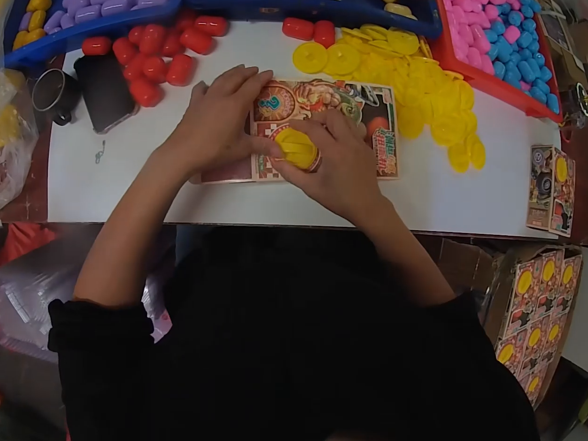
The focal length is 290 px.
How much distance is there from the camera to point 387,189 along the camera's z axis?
420 mm

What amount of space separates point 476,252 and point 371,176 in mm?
434

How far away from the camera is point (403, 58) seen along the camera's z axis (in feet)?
1.233

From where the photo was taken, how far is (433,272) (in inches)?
12.46

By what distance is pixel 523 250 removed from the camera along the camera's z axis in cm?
48.2

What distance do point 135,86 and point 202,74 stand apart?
9.6 cm

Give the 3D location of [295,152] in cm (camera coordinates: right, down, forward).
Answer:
(0.2, -7.7, 32.0)

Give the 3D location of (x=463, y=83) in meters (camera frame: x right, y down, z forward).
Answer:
(0.283, -0.232, 0.383)

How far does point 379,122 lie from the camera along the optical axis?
1.135ft

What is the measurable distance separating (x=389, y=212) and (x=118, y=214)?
274 mm

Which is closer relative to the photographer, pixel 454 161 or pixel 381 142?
pixel 381 142

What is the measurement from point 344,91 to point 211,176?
191 mm

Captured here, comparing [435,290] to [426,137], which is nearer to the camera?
[435,290]

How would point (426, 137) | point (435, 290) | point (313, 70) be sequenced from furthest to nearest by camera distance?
point (426, 137) > point (313, 70) > point (435, 290)

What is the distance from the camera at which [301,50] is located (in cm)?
36.7

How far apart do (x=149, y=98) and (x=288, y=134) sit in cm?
20.0

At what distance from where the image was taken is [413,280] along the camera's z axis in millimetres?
302

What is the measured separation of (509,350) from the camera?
492 mm

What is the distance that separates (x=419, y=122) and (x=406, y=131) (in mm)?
30

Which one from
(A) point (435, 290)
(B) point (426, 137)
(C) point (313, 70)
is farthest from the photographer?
(B) point (426, 137)

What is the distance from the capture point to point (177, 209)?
1.218 feet

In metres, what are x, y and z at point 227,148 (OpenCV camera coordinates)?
(-0.061, -0.068, 0.259)
